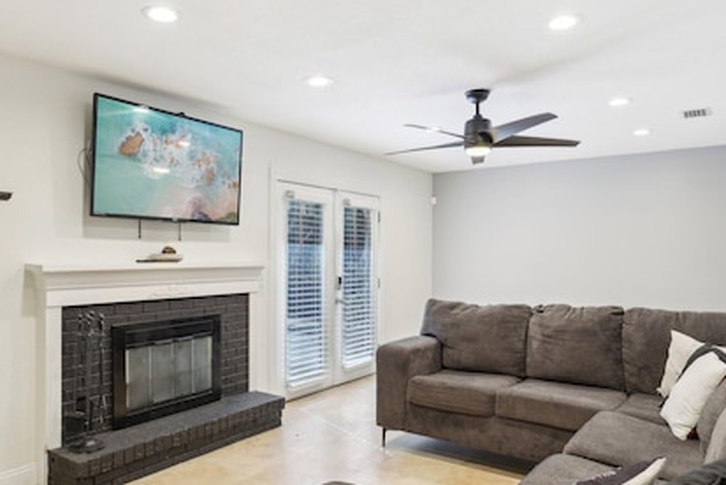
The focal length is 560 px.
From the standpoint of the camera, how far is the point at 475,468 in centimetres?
359

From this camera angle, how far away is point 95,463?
289 centimetres

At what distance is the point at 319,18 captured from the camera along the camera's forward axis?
2.67 metres

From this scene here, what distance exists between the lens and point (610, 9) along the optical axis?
105 inches

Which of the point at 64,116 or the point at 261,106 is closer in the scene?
the point at 64,116

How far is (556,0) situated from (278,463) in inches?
119

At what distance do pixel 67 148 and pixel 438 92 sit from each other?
2.45m

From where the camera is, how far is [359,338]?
6.05 meters

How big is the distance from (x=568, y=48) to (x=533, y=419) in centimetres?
212

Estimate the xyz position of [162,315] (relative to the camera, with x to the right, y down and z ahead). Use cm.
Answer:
(-140, 51, 374)

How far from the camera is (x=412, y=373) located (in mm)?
3895

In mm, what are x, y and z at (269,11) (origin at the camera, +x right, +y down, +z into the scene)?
(-441, -1072, 2587)

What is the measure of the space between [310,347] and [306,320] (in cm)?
27

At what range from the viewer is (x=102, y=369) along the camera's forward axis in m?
3.34

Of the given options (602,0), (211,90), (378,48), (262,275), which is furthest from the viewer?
(262,275)

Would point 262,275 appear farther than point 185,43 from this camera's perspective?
Yes

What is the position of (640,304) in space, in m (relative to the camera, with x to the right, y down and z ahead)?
(2.91, 0.67, 6.20)

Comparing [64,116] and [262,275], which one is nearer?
[64,116]

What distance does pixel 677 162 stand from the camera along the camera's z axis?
6.09 metres

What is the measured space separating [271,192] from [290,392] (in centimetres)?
185

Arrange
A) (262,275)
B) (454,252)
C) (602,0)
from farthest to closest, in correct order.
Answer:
(454,252) → (262,275) → (602,0)

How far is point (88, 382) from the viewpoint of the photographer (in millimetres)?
3240

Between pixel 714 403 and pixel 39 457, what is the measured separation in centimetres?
345
